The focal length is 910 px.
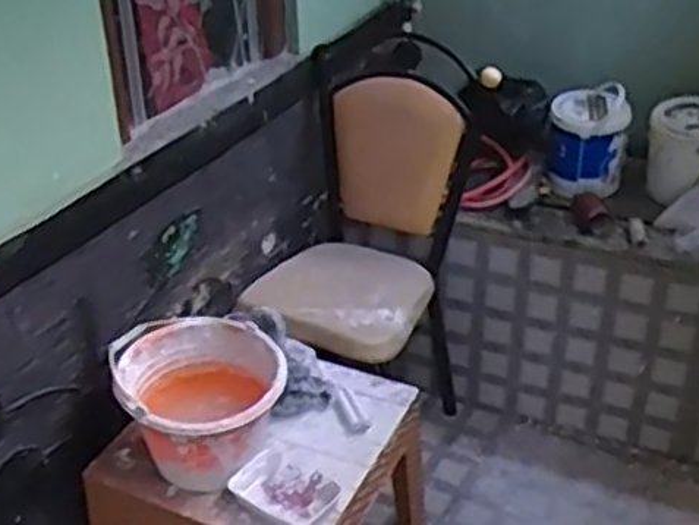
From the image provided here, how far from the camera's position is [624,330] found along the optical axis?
2054 millimetres

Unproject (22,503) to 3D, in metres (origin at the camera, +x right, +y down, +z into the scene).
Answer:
(-0.525, 0.387, 1.459)

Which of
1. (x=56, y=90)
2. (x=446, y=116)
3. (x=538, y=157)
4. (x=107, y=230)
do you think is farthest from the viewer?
(x=538, y=157)

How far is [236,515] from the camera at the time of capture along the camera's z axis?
1.485 metres

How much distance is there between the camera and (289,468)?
1.510 metres

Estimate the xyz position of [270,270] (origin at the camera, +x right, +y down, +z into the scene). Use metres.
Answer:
(-0.175, 0.018, 2.022)

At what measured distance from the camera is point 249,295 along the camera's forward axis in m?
1.989

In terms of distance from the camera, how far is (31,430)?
4.752 ft

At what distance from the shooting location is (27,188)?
1.309 m

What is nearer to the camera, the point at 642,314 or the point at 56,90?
the point at 56,90

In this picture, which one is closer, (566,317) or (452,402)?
(566,317)

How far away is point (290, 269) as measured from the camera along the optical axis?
2.029m

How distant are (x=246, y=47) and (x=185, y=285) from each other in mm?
499

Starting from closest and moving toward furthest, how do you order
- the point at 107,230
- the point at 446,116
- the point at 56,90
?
the point at 56,90 → the point at 107,230 → the point at 446,116

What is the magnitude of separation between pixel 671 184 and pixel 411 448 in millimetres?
884

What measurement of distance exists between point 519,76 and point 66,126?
3.886ft

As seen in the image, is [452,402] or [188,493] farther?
[452,402]

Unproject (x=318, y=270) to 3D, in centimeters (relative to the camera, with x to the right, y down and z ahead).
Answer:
(-6.8, 1.8, 200.3)

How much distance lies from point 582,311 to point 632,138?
429mm

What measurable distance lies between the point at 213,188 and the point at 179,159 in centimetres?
13.2

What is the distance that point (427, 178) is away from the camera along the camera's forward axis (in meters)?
2.058

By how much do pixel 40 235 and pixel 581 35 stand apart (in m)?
1.330

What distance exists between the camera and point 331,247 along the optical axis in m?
2.116
